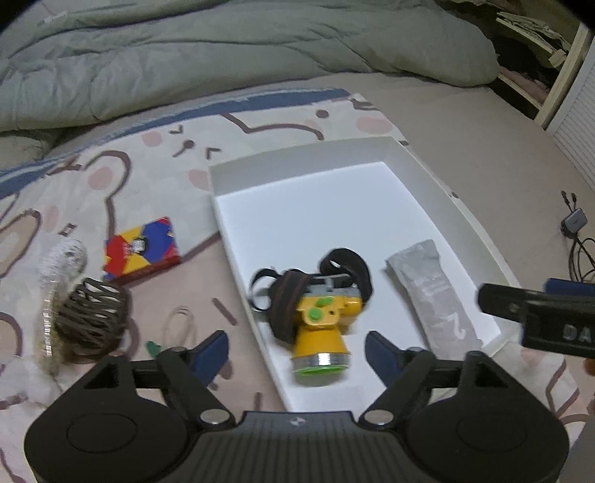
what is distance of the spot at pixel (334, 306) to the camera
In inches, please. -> 9 inches
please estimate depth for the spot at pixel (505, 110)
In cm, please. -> 69 centimeters
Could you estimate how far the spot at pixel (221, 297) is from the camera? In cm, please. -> 27 centimeters
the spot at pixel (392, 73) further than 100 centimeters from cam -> no
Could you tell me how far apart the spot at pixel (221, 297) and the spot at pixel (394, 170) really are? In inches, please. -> 12 inches
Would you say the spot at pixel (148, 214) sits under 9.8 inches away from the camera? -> no
